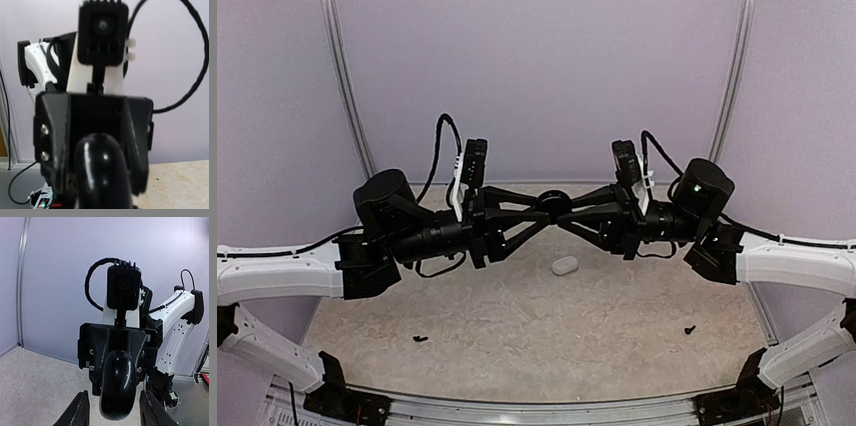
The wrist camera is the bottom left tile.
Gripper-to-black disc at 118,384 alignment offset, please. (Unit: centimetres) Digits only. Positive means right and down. [+0.2, -1.9]
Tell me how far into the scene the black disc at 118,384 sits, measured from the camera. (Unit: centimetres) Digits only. 8.2
